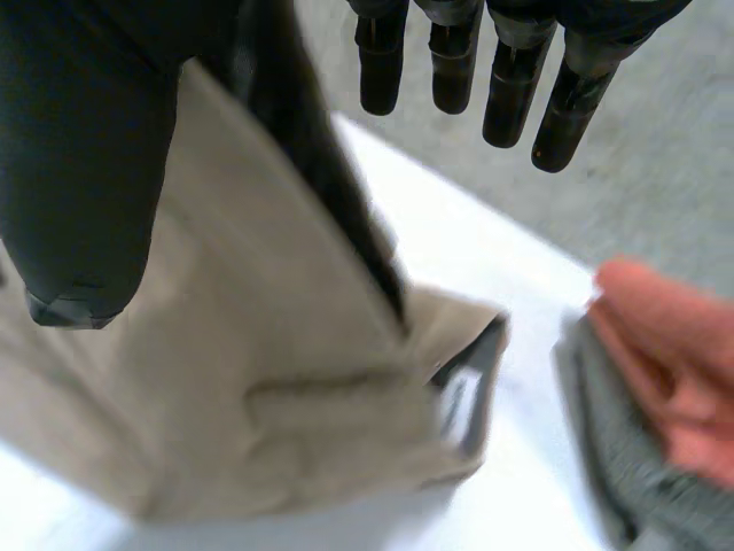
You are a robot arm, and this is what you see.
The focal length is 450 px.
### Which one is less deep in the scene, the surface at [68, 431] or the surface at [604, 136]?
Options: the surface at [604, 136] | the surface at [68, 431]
the surface at [68, 431]

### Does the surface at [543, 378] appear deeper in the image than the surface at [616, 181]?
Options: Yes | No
No

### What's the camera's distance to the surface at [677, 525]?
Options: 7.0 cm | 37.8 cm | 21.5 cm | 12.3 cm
21.5 cm

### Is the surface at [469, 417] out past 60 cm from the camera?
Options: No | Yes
No

